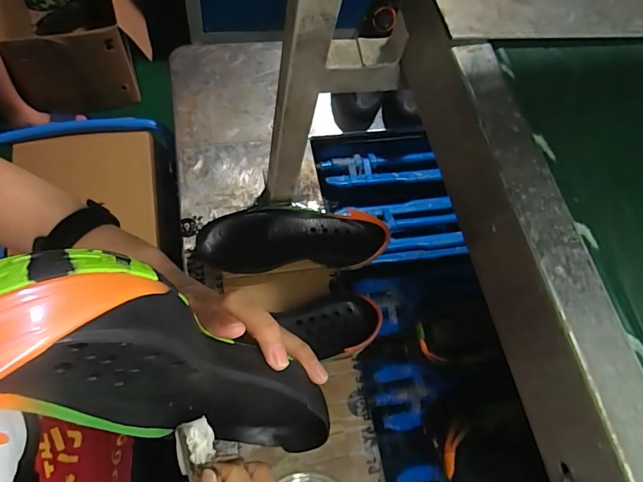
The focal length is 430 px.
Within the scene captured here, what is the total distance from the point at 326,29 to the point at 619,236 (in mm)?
295

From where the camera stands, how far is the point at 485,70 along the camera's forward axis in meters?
0.36

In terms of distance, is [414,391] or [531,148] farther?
[414,391]

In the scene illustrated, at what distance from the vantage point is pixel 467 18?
374 millimetres

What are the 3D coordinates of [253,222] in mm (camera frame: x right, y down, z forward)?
(-107, -29, 657)

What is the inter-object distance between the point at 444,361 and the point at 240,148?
47.9 centimetres

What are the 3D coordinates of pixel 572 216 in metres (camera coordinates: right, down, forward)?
(0.178, -0.017, 0.318)

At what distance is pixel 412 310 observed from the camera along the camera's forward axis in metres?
0.69

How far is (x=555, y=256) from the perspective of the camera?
302 mm

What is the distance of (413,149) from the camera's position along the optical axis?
33.61 inches

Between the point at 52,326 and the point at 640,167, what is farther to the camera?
the point at 640,167

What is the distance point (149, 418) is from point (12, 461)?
7.4 centimetres

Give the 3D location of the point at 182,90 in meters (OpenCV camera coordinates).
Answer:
(-0.256, -0.277, 0.768)

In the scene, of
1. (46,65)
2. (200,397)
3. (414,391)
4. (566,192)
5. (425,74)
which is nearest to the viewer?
(200,397)

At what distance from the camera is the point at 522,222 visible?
1.021ft

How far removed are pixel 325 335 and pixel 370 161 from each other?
1.213 ft

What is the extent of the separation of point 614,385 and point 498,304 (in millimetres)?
92

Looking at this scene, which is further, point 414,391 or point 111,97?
point 111,97

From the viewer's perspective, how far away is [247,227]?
0.66m

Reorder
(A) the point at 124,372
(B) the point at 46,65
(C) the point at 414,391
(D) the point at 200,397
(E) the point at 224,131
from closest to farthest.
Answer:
(A) the point at 124,372, (D) the point at 200,397, (C) the point at 414,391, (E) the point at 224,131, (B) the point at 46,65

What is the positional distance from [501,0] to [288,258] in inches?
16.18

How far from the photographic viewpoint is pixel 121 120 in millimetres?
838

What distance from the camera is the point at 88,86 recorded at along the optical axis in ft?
5.00
